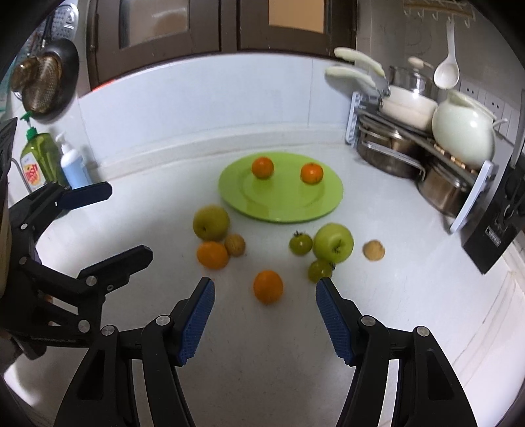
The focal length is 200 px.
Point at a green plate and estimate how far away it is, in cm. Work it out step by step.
Location: (282, 204)
Edges: (218, 180), (343, 194)
Span in pixels = √((343 - 218)² + (194 - 180)²) = 126 px
Actual span ≈ 21.6 cm
Distance = focal length · actual span / span in pixels = 200 · 21.6 / 126 = 34.3 cm
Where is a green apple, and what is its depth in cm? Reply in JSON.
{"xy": [333, 242], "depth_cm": 21.9}
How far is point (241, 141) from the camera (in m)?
0.468
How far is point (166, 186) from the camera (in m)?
0.375
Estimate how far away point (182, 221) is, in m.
0.301
